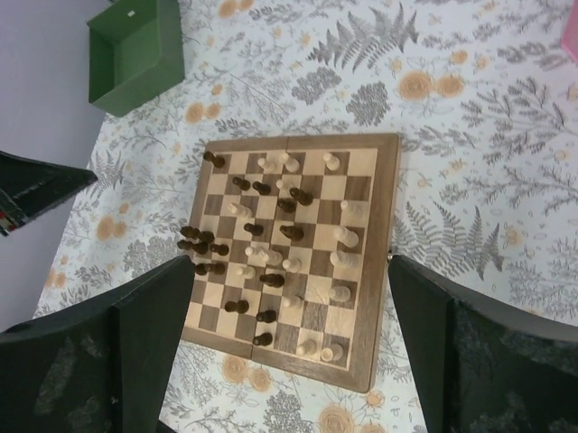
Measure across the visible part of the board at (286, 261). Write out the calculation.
Physical size ≈ 28.6 cm
Endpoints: (275, 367), (300, 137)
Apparent size = √((300 − 275)² + (367 − 137)²) = 231 px
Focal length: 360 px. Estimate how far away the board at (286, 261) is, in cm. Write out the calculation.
Distance = focal length × physical size ÷ apparent size = 360 × 28.6 ÷ 231 = 44.6 cm
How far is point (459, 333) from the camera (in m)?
0.089
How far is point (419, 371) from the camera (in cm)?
11.8
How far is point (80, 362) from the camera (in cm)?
7.4
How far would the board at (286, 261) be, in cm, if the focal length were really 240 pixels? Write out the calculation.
Distance = focal length × physical size ÷ apparent size = 240 × 28.6 ÷ 231 = 29.7 cm
